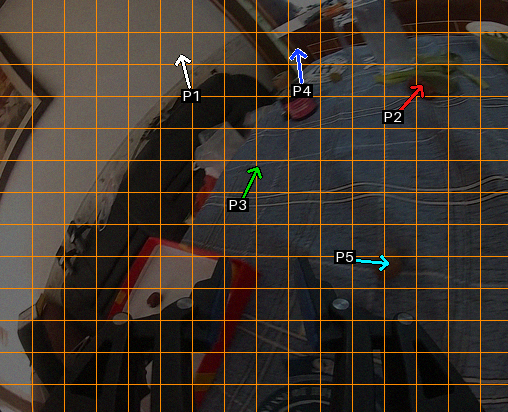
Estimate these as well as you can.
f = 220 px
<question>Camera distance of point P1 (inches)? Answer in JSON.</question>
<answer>{"result_in": 43.5}</answer>
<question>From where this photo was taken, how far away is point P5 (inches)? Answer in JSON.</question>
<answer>{"result_in": 5.1}</answer>
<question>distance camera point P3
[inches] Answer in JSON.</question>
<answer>{"result_in": 13.6}</answer>
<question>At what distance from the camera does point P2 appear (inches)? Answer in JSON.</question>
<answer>{"result_in": 7.6}</answer>
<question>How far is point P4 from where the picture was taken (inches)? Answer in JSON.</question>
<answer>{"result_in": 38.3}</answer>
